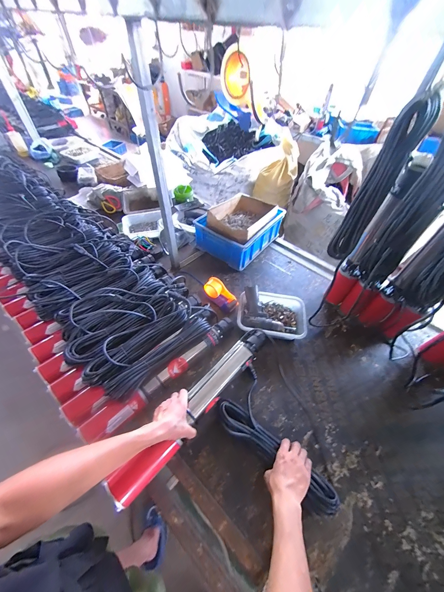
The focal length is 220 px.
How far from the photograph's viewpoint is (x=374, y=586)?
1.553 ft

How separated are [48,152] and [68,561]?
250.5cm

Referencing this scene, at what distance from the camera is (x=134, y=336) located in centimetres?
70.2

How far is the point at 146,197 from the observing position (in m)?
1.429

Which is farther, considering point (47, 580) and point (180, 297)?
point (180, 297)

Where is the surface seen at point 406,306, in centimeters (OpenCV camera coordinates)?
(60.3, 3.5, 72.9)

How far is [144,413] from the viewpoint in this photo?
65.8cm

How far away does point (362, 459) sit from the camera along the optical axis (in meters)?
0.616

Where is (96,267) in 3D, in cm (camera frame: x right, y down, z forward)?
(-50.5, -11.4, 89.5)

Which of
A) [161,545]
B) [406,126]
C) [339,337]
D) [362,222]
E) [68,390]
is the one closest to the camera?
[406,126]

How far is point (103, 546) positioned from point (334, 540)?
508 mm

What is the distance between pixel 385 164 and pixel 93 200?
1.516 meters

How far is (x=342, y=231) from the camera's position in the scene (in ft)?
1.963

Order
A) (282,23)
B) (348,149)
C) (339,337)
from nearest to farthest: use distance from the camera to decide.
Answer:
(282,23) → (339,337) → (348,149)

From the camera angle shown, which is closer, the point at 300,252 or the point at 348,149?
the point at 300,252

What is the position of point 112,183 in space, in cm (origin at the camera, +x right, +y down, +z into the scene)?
(-70.5, -72.6, 143.3)

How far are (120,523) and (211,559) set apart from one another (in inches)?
29.84

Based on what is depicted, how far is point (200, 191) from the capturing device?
2.464 meters

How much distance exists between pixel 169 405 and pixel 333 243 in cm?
61.1

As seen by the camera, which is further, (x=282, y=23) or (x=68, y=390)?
(x=68, y=390)

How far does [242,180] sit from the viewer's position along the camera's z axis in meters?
2.331

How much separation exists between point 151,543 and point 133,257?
1344 mm

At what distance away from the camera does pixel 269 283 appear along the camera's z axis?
106.2 centimetres
